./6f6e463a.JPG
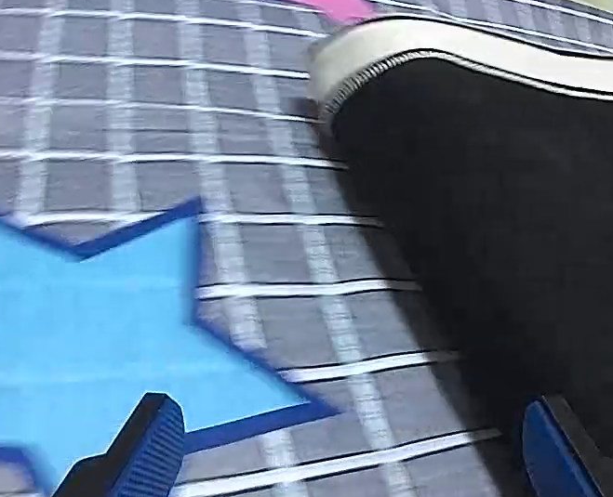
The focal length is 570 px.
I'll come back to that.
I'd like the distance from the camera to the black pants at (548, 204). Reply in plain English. From the lens, the black pants at (548, 204) are about 22.7 cm away.
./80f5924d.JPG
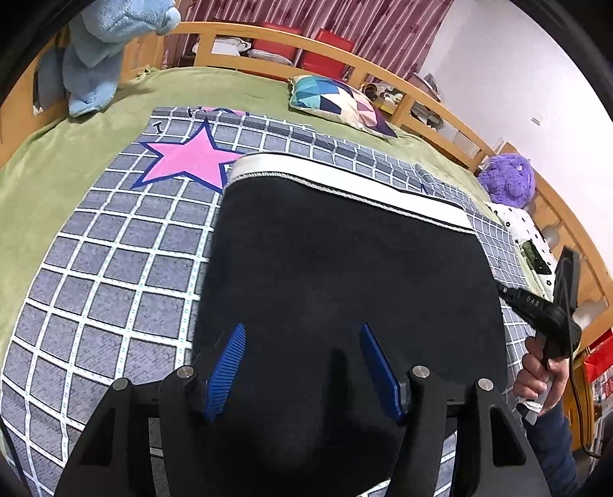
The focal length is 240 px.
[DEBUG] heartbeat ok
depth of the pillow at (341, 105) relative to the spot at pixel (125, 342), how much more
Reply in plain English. Compared with the spot at pixel (125, 342), the pillow at (341, 105) is farther from the lens by 46.4 cm.
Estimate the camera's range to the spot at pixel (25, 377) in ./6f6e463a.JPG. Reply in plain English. The distance from the camera to the spot at pixel (25, 377) in ./6f6e463a.JPG comes out to 17.9 cm.
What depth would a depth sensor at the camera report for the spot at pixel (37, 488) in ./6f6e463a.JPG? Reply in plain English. The distance from the camera to the spot at pixel (37, 488) in ./6f6e463a.JPG comes out to 15.7 cm.
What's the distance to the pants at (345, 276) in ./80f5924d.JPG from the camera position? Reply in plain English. The pants at (345, 276) in ./80f5924d.JPG is at a depth of 17.5 cm.
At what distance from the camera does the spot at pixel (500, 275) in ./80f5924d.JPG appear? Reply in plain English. Seen from the camera, the spot at pixel (500, 275) in ./80f5924d.JPG lies at a depth of 42.5 cm.
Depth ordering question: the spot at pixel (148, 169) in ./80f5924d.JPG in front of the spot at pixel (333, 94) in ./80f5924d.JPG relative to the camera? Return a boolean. true
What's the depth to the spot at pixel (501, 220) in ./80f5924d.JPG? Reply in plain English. Along the camera's viewing axis, the spot at pixel (501, 220) in ./80f5924d.JPG is 81.9 cm out.
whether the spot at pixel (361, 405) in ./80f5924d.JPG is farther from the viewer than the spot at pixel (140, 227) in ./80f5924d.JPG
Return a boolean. false
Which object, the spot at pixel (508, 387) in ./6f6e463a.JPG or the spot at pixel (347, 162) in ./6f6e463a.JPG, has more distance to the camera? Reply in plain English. When the spot at pixel (508, 387) in ./6f6e463a.JPG and the spot at pixel (347, 162) in ./6f6e463a.JPG are compared by camera distance, the farther is the spot at pixel (347, 162) in ./6f6e463a.JPG.
